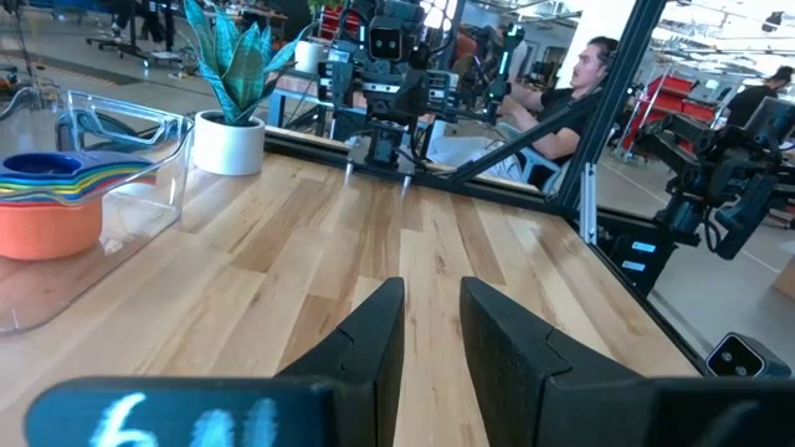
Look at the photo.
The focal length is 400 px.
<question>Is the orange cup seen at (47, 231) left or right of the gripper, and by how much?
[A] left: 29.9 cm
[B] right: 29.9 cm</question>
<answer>A</answer>
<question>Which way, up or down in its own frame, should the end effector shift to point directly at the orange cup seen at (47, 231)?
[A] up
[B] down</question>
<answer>B</answer>
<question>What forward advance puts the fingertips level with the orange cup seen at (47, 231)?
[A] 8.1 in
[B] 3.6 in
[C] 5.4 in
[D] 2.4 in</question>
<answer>A</answer>
